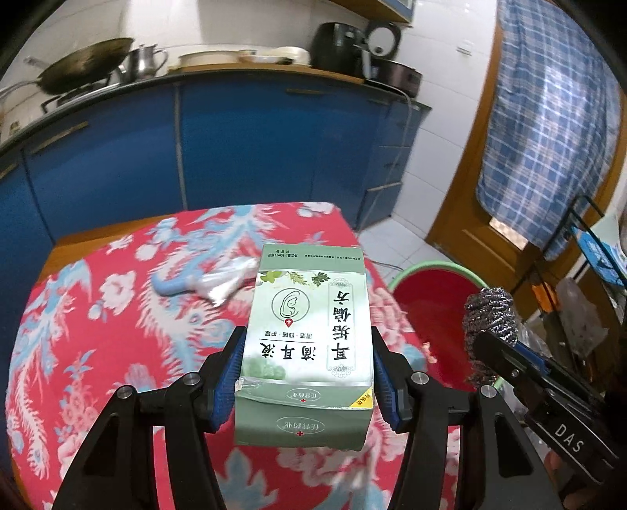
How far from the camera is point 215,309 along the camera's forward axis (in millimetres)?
249

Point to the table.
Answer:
(98, 314)

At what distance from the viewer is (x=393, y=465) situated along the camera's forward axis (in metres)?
0.152

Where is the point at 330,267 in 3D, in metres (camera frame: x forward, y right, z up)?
(0.122, 0.011, 0.001)

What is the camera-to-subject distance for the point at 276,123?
1.931ft

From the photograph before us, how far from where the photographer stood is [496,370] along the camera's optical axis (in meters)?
0.105

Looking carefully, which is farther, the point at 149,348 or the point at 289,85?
the point at 289,85

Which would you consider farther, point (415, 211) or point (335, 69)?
point (415, 211)

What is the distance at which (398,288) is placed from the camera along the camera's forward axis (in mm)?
376

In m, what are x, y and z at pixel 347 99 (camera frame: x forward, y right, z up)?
(0.675, 0.132, 0.581)

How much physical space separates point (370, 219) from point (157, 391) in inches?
54.49

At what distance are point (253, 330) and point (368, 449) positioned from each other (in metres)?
0.163

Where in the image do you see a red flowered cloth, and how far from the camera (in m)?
[118,314], 0.218 m

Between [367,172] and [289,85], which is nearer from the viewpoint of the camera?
[289,85]

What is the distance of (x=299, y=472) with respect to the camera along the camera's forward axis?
145 mm

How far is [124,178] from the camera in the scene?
0.400 meters

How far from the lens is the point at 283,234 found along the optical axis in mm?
355

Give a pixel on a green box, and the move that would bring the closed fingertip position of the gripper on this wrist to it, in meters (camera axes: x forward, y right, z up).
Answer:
(310, 326), offset (-0.027, 0.001, 0.010)

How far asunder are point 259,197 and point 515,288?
142.9 centimetres

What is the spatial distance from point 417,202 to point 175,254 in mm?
1407
